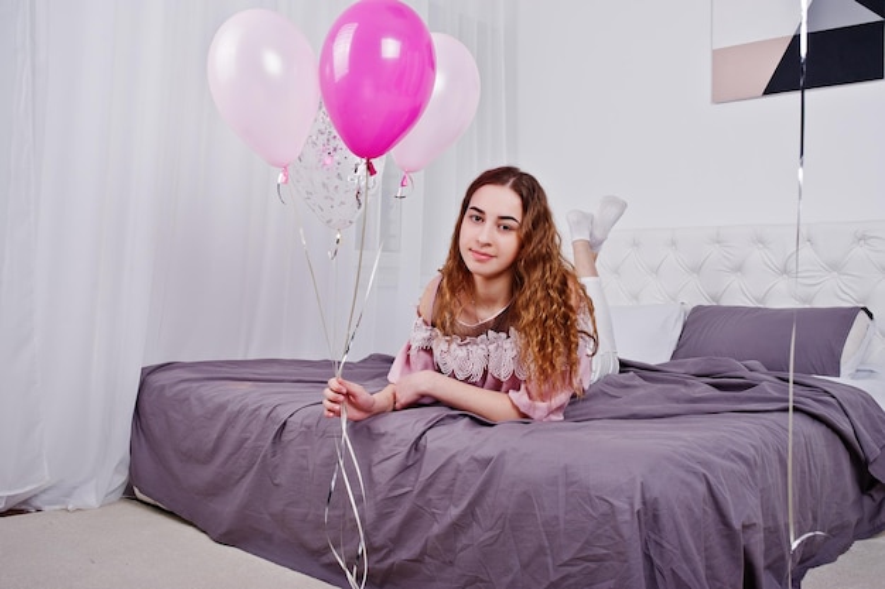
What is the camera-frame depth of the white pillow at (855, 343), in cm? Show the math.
Opposite edges: (868, 309), (843, 378)
True span parallel to the image plane: about 24.4 cm
Apparent span = sqrt((868 - 843)^2 + (378 - 309)^2) = 73 px
Focal length: about 830 px
Distance from the camera = focal length * true span / apparent span = 830 * 24.4 / 73 = 277.4 cm
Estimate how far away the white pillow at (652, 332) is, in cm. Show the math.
Opposite edges: (610, 315), (685, 315)
True span parallel to the image plane: about 29.5 cm
Apparent span = 685 - 610 = 75 px
Distance from the camera = focal length * true span / apparent span = 830 * 29.5 / 75 = 326.5 cm
